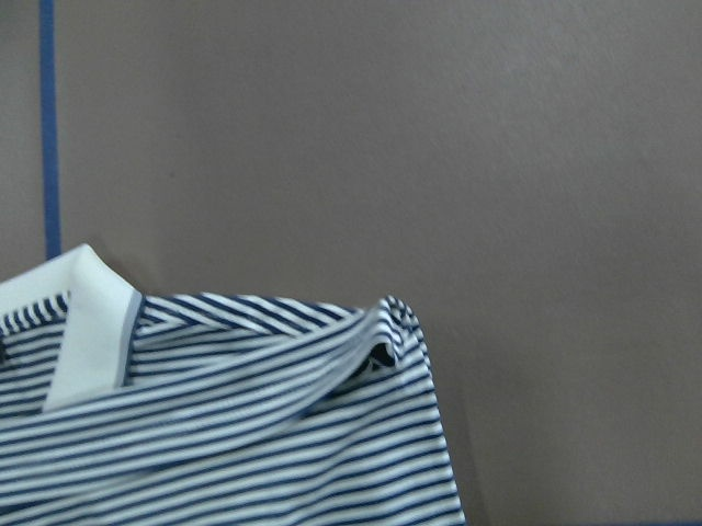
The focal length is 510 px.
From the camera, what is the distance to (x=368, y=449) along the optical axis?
219 millimetres

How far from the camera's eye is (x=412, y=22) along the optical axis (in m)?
0.245

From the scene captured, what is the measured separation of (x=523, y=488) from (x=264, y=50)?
0.785 feet

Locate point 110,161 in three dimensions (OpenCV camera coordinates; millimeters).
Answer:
(-130, -54, 272)

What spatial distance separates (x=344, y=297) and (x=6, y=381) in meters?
0.187

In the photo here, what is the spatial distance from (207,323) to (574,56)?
20.9 centimetres

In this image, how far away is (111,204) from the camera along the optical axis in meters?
0.269

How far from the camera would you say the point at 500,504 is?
0.701 feet

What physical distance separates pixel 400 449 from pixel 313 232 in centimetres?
10.6

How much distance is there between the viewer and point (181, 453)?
0.241 metres

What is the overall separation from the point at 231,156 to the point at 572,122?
162 mm

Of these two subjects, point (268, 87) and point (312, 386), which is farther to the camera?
point (268, 87)

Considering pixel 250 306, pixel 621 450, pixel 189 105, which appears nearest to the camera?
pixel 621 450

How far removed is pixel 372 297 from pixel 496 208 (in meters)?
0.069

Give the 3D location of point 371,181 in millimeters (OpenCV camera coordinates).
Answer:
(9, -38, 241)

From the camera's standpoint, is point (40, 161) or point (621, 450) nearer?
point (621, 450)

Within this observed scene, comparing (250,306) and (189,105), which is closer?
(250,306)

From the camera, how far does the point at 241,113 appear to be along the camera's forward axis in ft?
0.850

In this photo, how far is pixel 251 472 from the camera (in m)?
0.233

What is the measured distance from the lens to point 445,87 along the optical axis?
0.781 feet

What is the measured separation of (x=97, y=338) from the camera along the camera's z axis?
255 millimetres

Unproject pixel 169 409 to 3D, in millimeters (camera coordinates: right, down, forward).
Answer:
(-88, 71, 244)

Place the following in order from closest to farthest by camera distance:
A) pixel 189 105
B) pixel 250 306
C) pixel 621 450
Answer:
1. pixel 621 450
2. pixel 250 306
3. pixel 189 105
